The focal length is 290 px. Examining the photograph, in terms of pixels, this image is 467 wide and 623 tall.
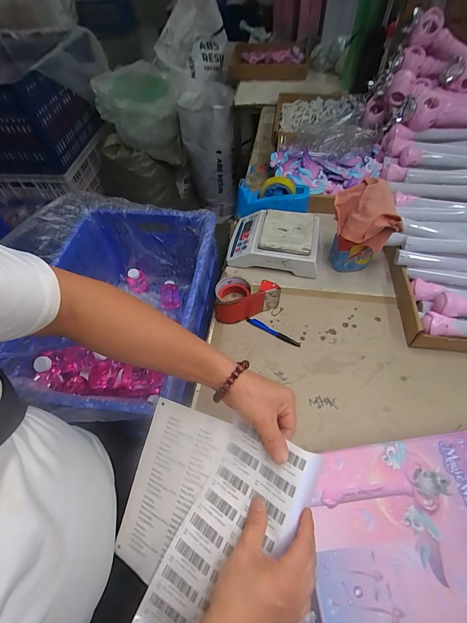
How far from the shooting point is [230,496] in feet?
1.135

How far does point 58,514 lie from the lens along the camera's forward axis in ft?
0.868

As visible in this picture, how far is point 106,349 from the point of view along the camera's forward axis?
1.145ft

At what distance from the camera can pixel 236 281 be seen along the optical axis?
668 mm

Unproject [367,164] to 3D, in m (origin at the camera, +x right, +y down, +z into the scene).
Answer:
(0.407, -0.446, 0.883)

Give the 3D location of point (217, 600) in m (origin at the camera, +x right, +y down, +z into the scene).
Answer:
(-0.014, 0.261, 0.263)

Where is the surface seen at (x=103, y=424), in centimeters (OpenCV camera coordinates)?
(-29.9, 26.1, 67.1)

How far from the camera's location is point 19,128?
1.487 m

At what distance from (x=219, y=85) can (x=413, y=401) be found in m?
1.963

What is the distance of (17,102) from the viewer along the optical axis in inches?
54.86

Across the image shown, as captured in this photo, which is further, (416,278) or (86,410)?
(416,278)

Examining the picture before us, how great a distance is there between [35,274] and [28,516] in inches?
8.26

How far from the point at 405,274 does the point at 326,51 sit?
5.634ft

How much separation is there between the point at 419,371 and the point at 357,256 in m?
0.283

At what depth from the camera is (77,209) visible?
0.750m

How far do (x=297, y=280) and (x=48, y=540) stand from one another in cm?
63.4

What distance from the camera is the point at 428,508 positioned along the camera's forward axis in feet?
1.291

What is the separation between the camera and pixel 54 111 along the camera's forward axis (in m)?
1.594

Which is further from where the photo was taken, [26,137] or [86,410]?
[26,137]

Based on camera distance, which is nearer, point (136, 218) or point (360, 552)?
point (360, 552)

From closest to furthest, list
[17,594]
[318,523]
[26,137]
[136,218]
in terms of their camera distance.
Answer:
[17,594], [318,523], [136,218], [26,137]

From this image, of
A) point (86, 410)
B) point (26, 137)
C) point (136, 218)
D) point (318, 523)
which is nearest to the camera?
point (318, 523)

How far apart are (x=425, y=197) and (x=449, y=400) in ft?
1.712
